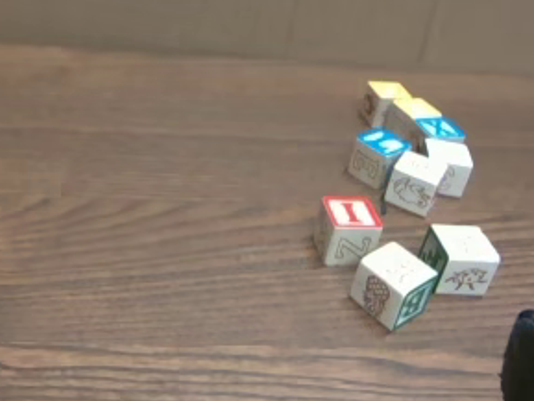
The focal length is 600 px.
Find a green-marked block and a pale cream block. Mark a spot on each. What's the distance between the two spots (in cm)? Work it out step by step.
Green-marked block: pixel (394, 285), depth ≈ 31.1 cm
Pale cream block: pixel (459, 259), depth ≈ 33.3 cm
Offset across the image ≈ 4.5 cm
Depth offset = 33.3 - 31.1 = 2.2 cm
Straight-line distance = √(offset across the image² + depth offset²) = √(4.5² + 2.2²) = 5.0 cm
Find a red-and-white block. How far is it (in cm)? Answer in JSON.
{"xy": [350, 230], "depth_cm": 34.8}
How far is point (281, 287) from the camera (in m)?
0.34
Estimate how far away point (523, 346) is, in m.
0.08
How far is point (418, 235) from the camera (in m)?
0.40
